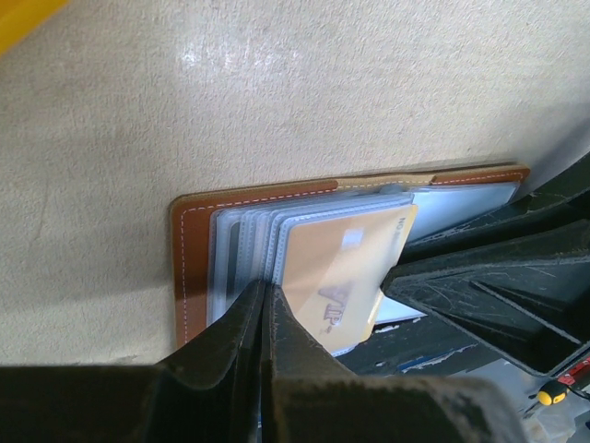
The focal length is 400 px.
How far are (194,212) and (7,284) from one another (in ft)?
0.189

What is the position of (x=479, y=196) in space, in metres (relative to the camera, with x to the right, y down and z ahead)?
(0.082, -0.011, 0.177)

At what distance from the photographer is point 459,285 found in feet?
0.542

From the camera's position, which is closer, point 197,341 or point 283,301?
point 197,341

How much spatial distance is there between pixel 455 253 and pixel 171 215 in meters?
0.114

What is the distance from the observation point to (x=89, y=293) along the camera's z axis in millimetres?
127

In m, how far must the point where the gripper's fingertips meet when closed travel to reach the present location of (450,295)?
0.080

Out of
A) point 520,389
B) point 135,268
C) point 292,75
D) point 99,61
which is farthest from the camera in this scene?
point 520,389

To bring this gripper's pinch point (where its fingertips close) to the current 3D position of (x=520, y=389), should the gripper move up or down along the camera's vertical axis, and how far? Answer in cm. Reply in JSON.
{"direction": "down", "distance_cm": 21.5}

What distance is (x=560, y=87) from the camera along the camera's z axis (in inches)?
6.47

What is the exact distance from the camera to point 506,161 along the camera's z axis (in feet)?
0.603

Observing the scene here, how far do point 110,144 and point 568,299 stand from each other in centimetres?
18.2

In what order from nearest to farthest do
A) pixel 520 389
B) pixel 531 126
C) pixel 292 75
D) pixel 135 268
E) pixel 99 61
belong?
pixel 99 61
pixel 292 75
pixel 135 268
pixel 531 126
pixel 520 389

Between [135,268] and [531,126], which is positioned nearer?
[135,268]

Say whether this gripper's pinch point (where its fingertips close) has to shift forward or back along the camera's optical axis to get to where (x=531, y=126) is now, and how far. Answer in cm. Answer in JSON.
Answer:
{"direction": "forward", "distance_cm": 2.6}

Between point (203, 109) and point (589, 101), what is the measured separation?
0.176m

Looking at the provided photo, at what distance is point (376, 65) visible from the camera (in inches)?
4.66

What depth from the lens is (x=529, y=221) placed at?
16.7cm

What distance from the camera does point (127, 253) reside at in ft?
0.405

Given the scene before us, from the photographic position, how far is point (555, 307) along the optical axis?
6.60 inches

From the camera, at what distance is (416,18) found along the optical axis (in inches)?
4.49

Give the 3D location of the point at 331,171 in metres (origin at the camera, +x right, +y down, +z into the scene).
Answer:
(0.013, -0.017, 0.139)

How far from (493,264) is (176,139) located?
126 millimetres

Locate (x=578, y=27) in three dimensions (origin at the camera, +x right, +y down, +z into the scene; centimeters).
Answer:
(10.3, -7.0, 14.5)

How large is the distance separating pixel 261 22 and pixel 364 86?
1.56 inches

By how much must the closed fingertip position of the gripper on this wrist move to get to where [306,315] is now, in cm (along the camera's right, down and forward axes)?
(1.6, 1.4, 1.8)

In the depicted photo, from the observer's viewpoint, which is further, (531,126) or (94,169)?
(531,126)
